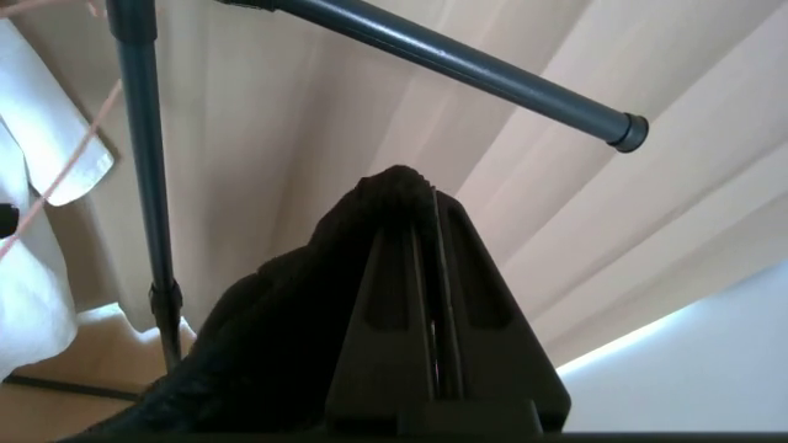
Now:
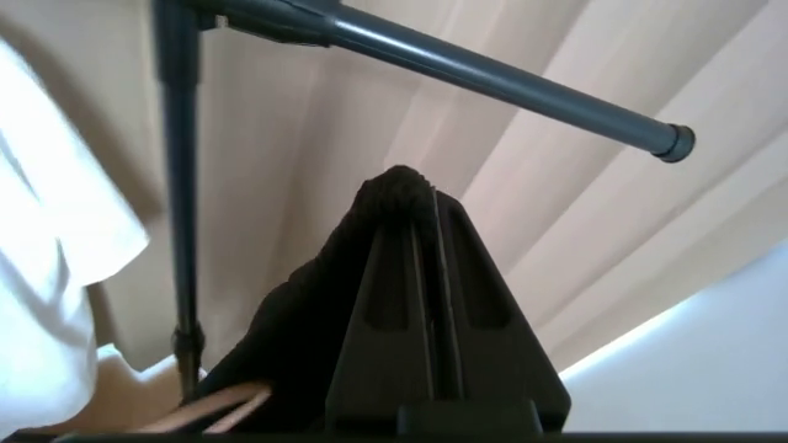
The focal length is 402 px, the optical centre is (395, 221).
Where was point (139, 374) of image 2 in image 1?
[143, 332]
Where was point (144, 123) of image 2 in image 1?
hidden
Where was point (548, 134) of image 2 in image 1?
[545, 124]
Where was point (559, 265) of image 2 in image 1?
[555, 260]
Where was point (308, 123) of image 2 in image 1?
[304, 97]
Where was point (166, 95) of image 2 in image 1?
[123, 50]
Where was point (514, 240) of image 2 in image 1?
[511, 231]
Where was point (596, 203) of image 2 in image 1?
[594, 199]
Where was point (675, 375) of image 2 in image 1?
[666, 382]
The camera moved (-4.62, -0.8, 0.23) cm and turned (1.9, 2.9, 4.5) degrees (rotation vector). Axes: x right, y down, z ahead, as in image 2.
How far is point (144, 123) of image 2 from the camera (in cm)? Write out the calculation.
Match in image 1: hidden, so can't triangulate
Estimated depth ≈ 53.1 cm
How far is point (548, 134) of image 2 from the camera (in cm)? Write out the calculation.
Match in image 1: (545, 124)
Lens distortion: small
Corrected for the turn = (545, 124) rotated by (-1.9, -2.9, -4.5) degrees = (514, 129)
Parallax in x = 514 - 548 = -34 px
Pixels from centre = 514 - 395 = 119 px
Depth = (focal length · move right - pixels from centre · move ahead) / parallax = (402 · (-4.62) - 119 · 0.23) / (-34) = (-1857.24 - 27.37) / (-34) = -1884.61 / (-34) = 55.4 cm
